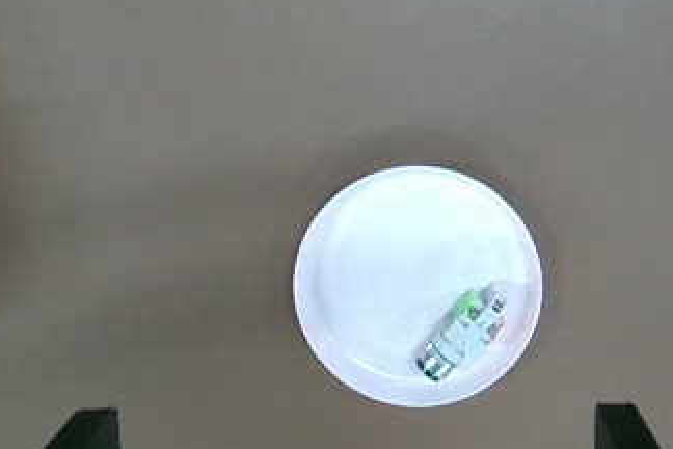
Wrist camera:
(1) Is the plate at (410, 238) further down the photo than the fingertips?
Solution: No.
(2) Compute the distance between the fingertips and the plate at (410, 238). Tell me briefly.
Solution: It measures 438 mm.
